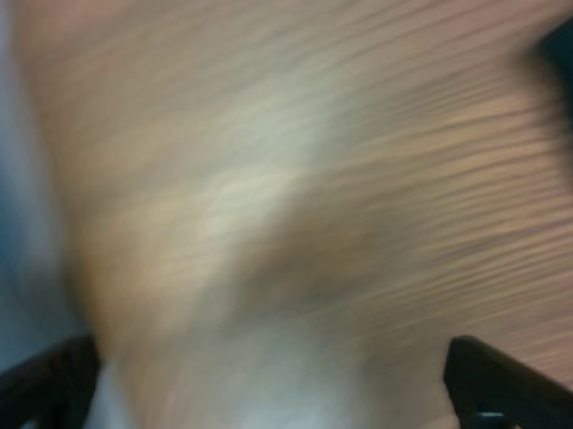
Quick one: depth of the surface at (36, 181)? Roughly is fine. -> 22 cm
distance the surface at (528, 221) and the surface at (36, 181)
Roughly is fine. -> 28 cm
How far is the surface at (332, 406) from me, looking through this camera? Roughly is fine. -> 23 cm
